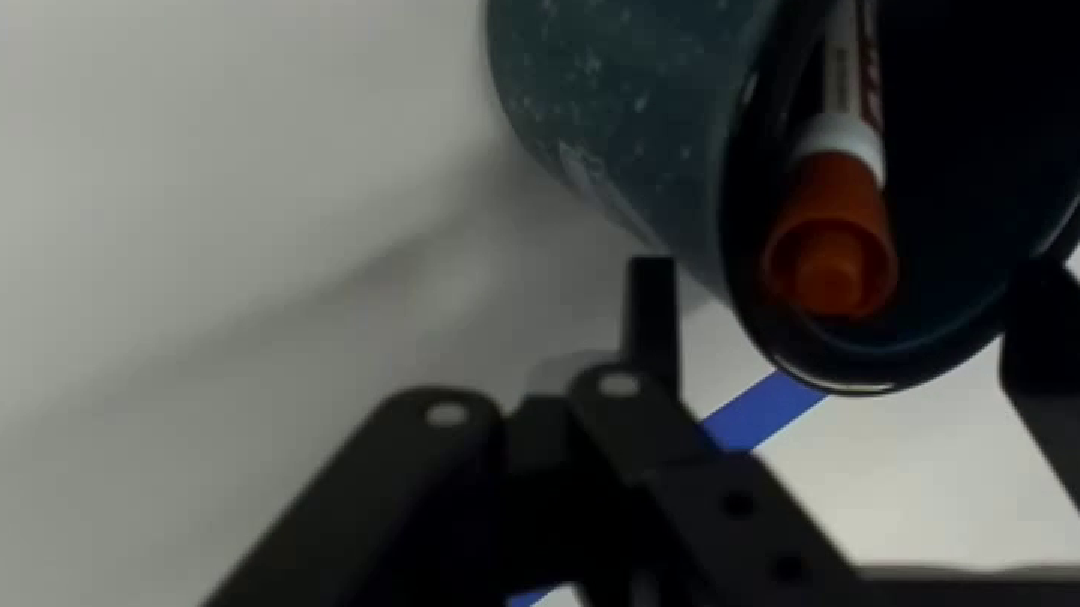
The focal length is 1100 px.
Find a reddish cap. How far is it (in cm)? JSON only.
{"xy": [829, 269], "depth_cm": 15.9}
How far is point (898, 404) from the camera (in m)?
0.355
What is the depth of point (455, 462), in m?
0.109
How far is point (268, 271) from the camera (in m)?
0.221
